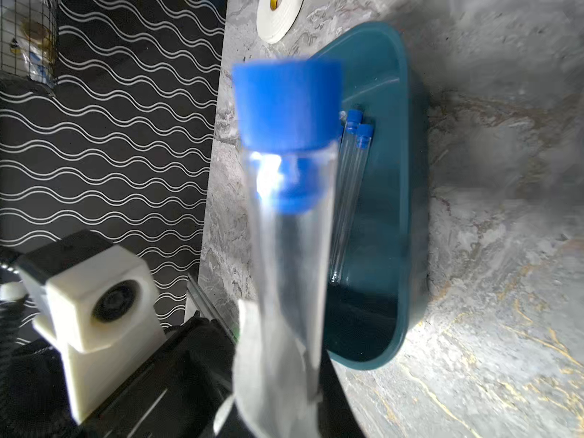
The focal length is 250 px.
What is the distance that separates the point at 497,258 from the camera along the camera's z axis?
167 mm

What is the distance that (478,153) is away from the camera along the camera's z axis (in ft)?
0.578

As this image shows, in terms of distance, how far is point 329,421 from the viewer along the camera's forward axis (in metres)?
0.062

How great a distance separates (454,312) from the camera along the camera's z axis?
7.37 inches

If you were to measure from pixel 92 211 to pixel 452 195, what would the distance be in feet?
2.192

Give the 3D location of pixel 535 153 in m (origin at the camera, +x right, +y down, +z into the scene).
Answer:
(0.155, -0.039, 0.153)

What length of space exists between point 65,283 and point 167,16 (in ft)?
2.185

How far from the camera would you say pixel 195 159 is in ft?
2.127

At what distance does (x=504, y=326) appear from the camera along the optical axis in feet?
0.537

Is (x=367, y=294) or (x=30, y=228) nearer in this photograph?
(x=367, y=294)

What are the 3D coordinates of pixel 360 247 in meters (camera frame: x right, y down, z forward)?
(0.071, 0.027, 0.254)

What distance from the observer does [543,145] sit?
0.493 ft

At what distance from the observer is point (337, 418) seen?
0.201 ft

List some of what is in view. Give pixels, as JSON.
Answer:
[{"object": "test tube", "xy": [288, 234]}]

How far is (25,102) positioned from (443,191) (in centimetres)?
68.8

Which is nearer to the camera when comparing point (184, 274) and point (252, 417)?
point (252, 417)

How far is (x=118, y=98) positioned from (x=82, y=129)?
3.68 inches

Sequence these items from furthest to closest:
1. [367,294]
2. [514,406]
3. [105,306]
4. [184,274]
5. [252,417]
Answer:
1. [184,274]
2. [367,294]
3. [514,406]
4. [105,306]
5. [252,417]
